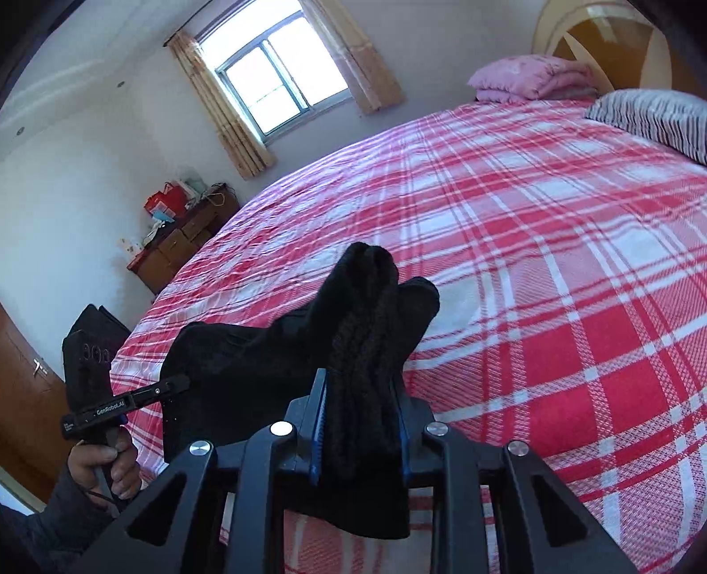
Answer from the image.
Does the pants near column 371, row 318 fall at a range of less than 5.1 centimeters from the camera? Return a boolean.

false

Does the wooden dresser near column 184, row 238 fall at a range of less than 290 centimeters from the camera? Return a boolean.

true

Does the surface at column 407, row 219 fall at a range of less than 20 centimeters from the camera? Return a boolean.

false

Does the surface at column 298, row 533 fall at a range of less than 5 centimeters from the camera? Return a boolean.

false

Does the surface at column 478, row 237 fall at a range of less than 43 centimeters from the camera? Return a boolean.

true

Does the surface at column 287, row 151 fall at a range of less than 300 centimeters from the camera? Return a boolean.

true

